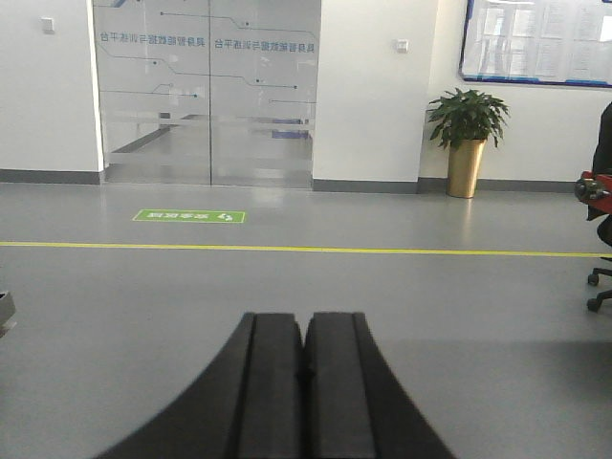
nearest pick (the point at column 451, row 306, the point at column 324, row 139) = the point at column 451, row 306
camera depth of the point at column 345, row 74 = 385 centimetres
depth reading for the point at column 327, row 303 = 209 centimetres
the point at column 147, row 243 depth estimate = 272 centimetres
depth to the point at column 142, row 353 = 168 centimetres
